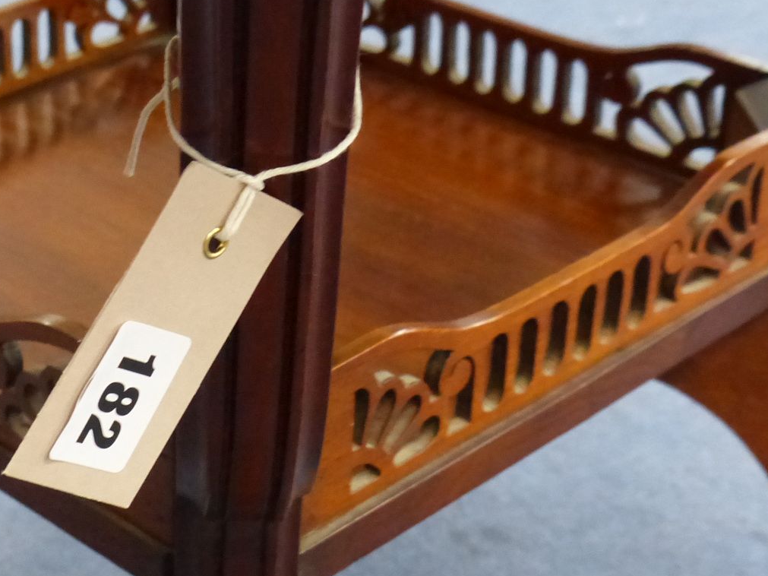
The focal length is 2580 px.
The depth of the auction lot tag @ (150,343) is 704 millimetres.
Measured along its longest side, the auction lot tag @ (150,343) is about 98 millimetres.
